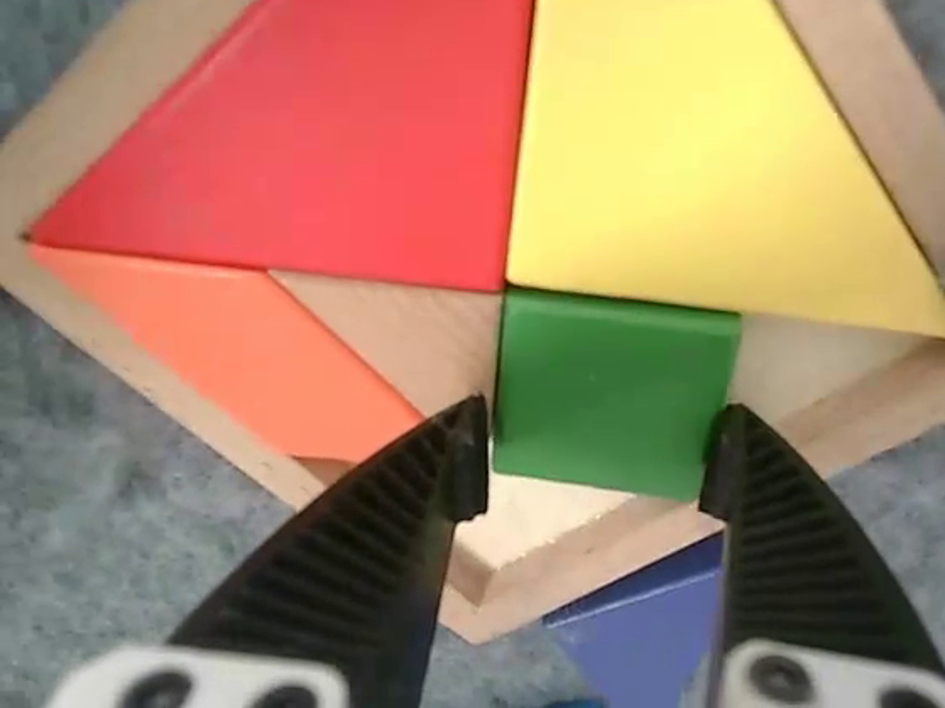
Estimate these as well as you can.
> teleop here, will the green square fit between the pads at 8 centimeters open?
Yes.
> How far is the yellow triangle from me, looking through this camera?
10.1 centimeters.
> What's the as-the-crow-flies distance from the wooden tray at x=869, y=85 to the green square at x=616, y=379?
5.4 centimeters.
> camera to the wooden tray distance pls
9.9 centimeters.
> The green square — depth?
11.8 centimeters.
